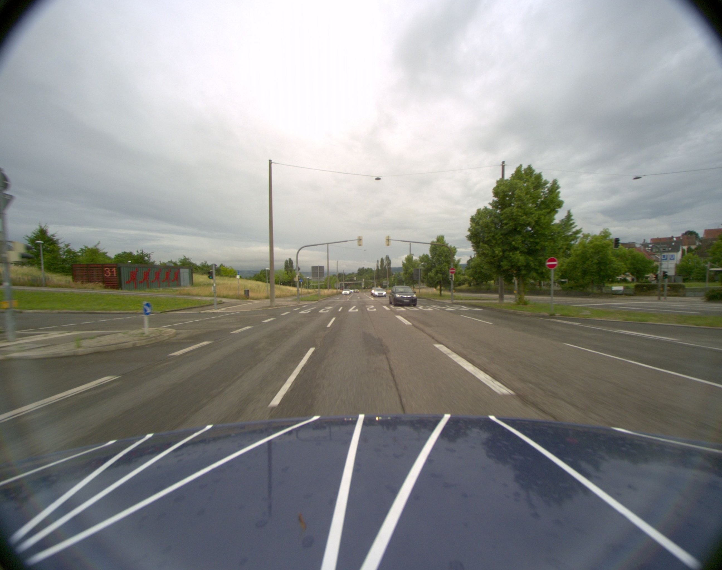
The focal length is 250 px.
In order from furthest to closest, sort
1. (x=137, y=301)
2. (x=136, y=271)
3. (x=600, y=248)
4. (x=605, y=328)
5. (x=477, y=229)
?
(x=600, y=248), (x=136, y=271), (x=137, y=301), (x=477, y=229), (x=605, y=328)

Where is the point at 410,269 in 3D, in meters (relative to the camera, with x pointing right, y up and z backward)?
(9.82, 3.73, -51.58)

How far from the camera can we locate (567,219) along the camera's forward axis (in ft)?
54.2

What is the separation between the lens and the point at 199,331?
1011 cm

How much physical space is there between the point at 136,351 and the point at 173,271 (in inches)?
1334

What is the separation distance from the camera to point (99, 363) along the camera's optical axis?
5.88m

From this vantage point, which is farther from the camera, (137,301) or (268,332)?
(137,301)

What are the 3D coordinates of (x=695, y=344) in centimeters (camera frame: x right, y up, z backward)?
(909, -155, -692)

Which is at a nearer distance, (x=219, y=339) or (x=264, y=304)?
(x=219, y=339)

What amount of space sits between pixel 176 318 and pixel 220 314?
8.75ft

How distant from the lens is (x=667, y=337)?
7.89 m

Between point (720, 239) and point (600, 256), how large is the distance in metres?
12.6

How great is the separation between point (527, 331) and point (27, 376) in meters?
13.2

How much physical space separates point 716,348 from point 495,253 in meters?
11.0

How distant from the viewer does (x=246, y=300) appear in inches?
1042

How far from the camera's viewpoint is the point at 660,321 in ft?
35.8

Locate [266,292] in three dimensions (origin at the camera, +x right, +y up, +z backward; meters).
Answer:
(-14.60, -0.64, -38.72)

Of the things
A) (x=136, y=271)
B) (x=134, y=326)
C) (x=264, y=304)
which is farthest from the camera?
(x=136, y=271)

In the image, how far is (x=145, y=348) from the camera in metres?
7.12

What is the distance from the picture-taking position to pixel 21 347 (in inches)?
279

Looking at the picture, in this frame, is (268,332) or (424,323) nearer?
(268,332)

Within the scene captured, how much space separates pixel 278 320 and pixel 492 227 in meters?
14.6

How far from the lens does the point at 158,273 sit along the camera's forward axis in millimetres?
31571
